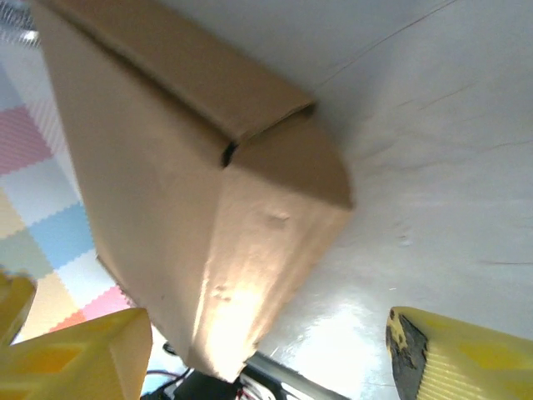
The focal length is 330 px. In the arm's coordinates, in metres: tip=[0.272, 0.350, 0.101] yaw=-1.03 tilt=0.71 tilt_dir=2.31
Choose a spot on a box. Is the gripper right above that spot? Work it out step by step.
Box: at (213, 179)
Going straight down, the gripper lands at: (393, 194)
Offset right in the picture ~ -0.050 m
Offset up in the picture ~ 0.017 m
Picture right, in the arm's axes = (cos(yaw), sin(yaw)) = (cos(-1.03), sin(-1.03)) = (0.515, -0.857)
Picture up, in the arm's axes = (-sin(yaw), cos(yaw)) = (0.857, 0.515)
Move = offset right * picture right + offset up * picture up = -0.050 * (0.515, -0.857) + 0.017 * (0.857, 0.515) = (-0.011, 0.052) m
Goal = tip + move = (0.272, 0.350) + (-0.011, 0.052) = (0.261, 0.402) m
Distance to move = sqrt((-0.011)**2 + 0.052**2) = 0.053 m
Lined up (within 0.02 m)? 0.053 >= 0.02, so no
